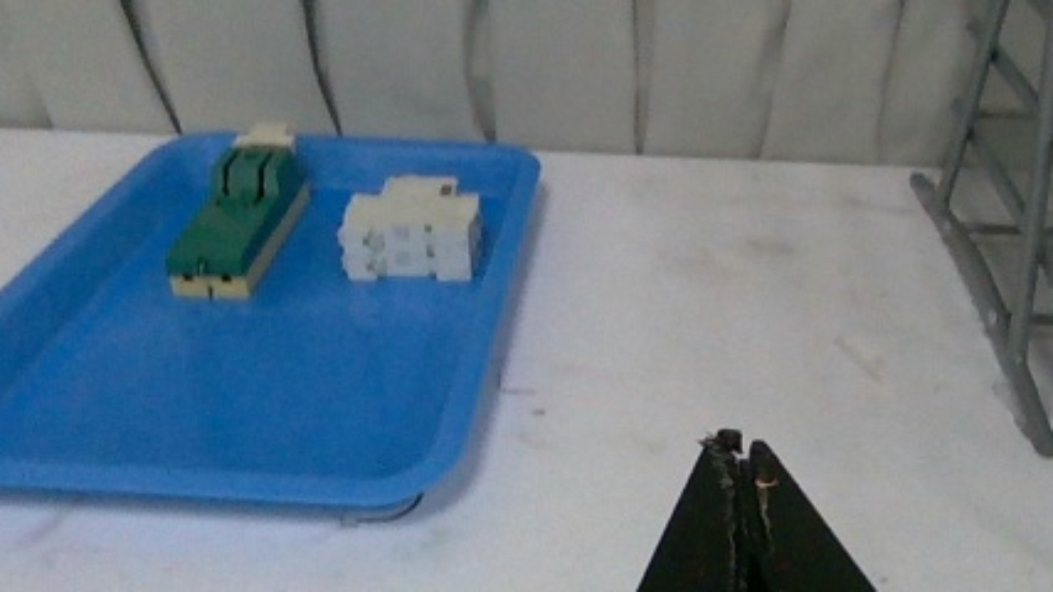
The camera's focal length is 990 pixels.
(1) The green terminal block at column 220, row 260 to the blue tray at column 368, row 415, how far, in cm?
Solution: 14.4 centimetres
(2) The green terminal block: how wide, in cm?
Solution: 5.2 centimetres
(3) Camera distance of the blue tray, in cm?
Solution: 48.5 centimetres
